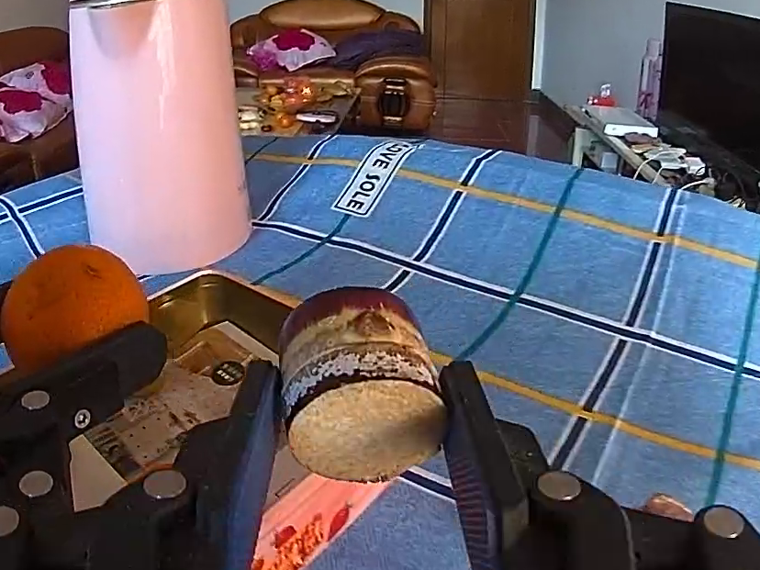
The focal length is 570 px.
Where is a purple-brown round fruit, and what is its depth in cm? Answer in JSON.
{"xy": [366, 412], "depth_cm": 10.2}
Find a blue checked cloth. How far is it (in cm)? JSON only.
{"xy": [698, 351], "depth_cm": 29.1}
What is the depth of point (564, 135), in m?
3.428
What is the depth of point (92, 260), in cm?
14.8
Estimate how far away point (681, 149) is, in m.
1.716
